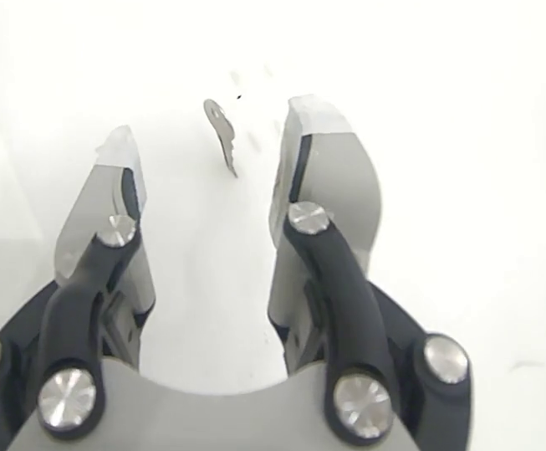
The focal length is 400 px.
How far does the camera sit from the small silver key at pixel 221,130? I'd estimate 17.0 centimeters.
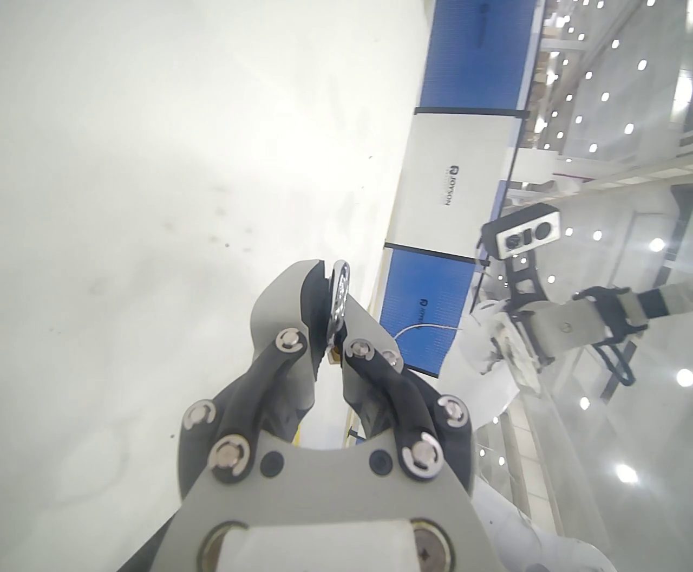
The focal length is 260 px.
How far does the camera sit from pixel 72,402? I'd estimate 11.1 centimeters.
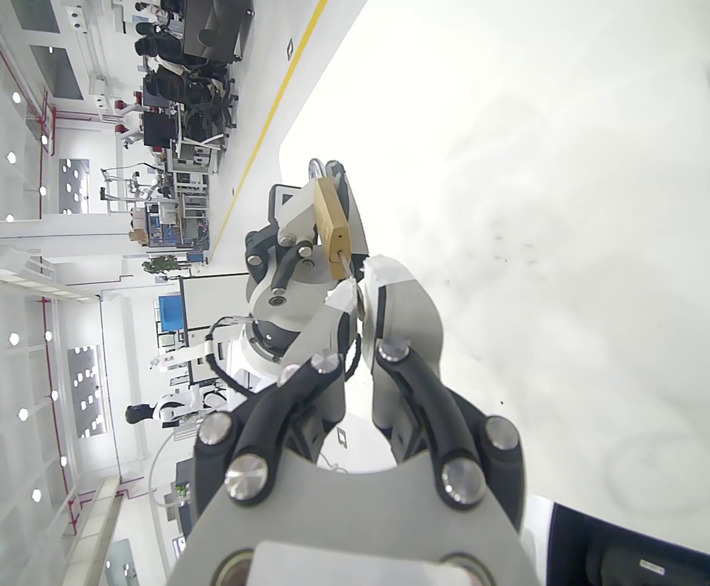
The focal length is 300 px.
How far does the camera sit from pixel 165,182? I'd estimate 489.2 centimeters.
